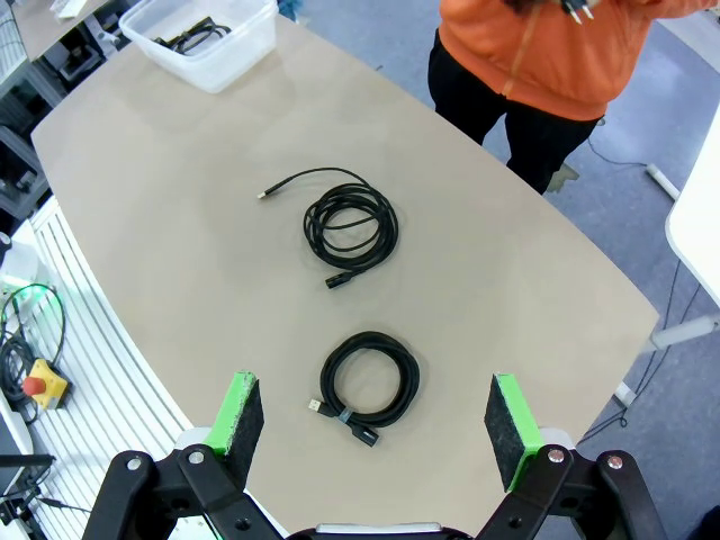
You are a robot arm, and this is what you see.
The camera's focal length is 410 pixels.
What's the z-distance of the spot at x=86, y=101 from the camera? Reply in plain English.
The spot at x=86, y=101 sits 27.7 in from the camera.
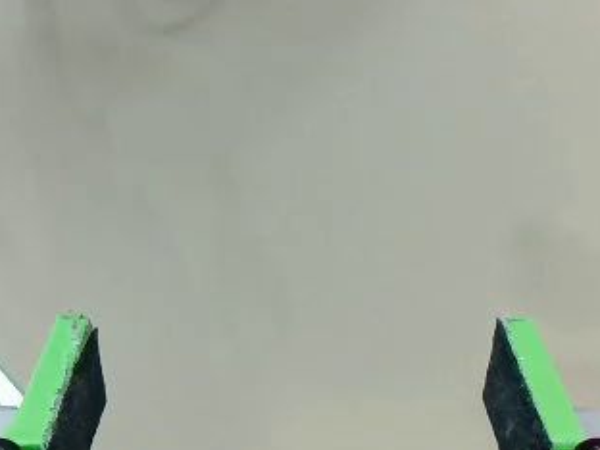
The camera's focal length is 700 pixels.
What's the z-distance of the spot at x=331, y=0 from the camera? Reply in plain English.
The spot at x=331, y=0 sits 17.6 in from the camera.
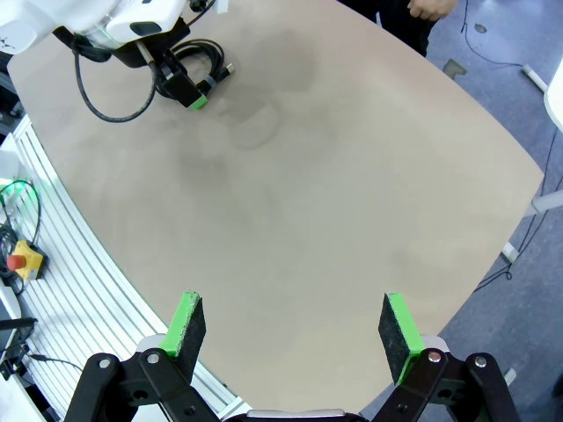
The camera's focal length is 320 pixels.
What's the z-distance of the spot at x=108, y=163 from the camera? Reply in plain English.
The spot at x=108, y=163 sits 19.5 in from the camera.
